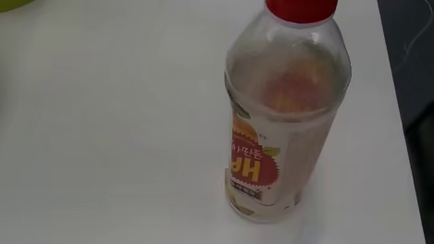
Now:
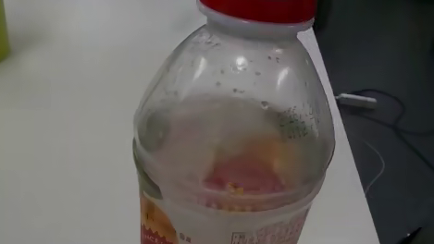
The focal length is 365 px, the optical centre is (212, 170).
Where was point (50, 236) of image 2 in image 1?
[147, 134]
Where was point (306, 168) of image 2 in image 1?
[333, 93]
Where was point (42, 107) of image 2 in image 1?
[105, 23]
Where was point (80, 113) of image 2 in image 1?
[138, 24]
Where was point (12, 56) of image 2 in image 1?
out of view
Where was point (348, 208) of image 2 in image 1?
[376, 87]
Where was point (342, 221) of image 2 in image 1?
[371, 99]
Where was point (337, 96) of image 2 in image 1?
out of view
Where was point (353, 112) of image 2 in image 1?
out of view
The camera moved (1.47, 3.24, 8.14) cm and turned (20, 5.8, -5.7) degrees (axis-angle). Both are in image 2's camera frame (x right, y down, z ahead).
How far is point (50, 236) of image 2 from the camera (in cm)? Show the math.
Same point in image 1: (147, 134)
Lens distortion: small
With the camera's turn undone = (147, 134) rotated by (-20, -5.8, 5.7) degrees = (103, 255)
Parallax in x = 103 − 50 = 53 px
Pixels from centre = 103 − 212 = -109 px
Depth = (focal length × move right − pixels from centre × move ahead) / parallax = (365 × 1.47 − (-109) × 8.14) / 53 = (536.55 − (-887.26)) / 53 = 1423.81 / 53 = 26.9 cm
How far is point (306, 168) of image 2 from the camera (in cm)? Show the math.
Same point in image 1: (333, 93)
Lens distortion: small
With the camera's turn undone = (333, 93) rotated by (-20, -5.8, 5.7) degrees = (293, 232)
Parallax in y = 232 − 168 = 64 px
Pixels from centre = 232 − 170 = 62 px
Depth = (focal length × move down − pixels from centre × move ahead) / parallax = (365 × 3.24 − 62 × 8.14) / 64 = (1182.6 − 504.68) / 64 = 677.92 / 64 = 10.6 cm
